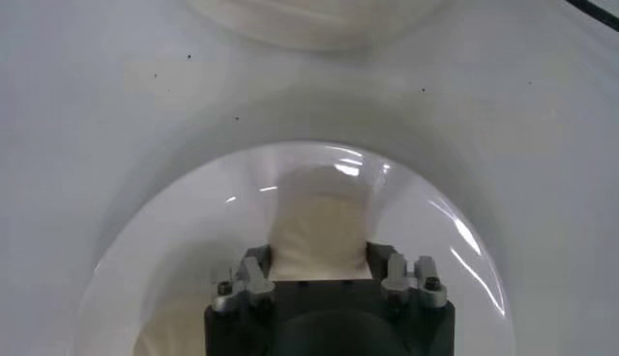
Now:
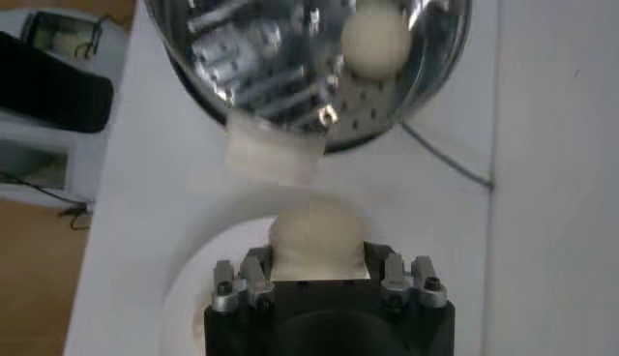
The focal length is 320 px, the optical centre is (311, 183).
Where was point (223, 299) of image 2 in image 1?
on the gripper
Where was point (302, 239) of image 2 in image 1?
moved
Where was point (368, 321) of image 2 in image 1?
on the gripper
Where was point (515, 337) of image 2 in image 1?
out of view
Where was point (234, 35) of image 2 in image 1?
out of view
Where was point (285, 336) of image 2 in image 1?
on the gripper
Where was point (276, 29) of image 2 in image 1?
out of view
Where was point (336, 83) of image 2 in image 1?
out of view
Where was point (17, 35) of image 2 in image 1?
out of view
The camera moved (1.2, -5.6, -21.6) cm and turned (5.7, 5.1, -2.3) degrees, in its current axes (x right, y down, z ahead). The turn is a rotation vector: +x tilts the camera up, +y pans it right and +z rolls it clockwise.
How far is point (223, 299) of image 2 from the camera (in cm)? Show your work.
Same point in image 1: it moves with the camera, so can't triangulate
Estimated depth ≈ 14.2 cm
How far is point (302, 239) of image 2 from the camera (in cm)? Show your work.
Same point in image 1: it moved, so can't triangulate
Estimated depth ≈ 22.0 cm
